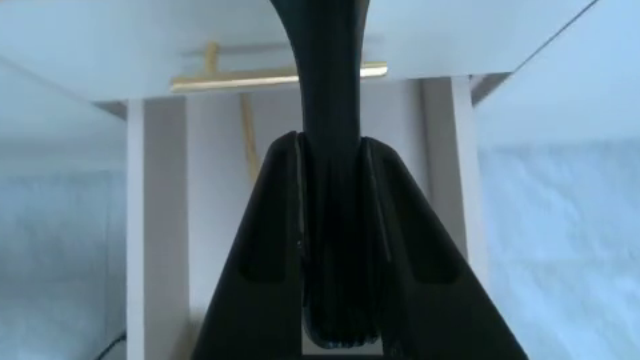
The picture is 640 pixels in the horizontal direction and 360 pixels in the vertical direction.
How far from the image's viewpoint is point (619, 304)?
2.714 feet

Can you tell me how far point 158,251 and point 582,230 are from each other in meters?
0.76

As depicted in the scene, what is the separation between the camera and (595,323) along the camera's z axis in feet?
2.72

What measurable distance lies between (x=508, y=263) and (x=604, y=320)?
195 mm

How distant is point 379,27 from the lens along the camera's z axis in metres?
0.28

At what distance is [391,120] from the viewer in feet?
1.76

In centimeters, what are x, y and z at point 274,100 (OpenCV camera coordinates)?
(-5.7, -9.7, 52.6)

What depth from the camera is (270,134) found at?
0.52 metres

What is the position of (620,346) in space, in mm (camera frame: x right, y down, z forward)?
(546, 302, 827)

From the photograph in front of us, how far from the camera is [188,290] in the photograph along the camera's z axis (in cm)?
52.4

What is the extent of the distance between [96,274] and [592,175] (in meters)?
0.98

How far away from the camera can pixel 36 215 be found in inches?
35.42

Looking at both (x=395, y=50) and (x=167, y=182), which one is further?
(x=167, y=182)

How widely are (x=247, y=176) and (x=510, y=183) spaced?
0.54 meters

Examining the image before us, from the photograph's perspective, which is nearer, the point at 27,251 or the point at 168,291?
the point at 168,291

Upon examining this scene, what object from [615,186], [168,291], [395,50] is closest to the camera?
[395,50]

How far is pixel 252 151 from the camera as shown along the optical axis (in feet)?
1.71

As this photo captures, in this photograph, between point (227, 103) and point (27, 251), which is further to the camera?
point (27, 251)

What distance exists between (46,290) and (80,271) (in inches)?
3.41

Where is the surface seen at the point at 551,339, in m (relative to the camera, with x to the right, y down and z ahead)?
(0.426, 0.294, 0.833)

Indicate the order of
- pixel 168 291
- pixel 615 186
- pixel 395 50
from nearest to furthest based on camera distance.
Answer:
pixel 395 50 < pixel 168 291 < pixel 615 186

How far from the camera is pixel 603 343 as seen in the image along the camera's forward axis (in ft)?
2.72

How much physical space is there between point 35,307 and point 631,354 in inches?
45.75
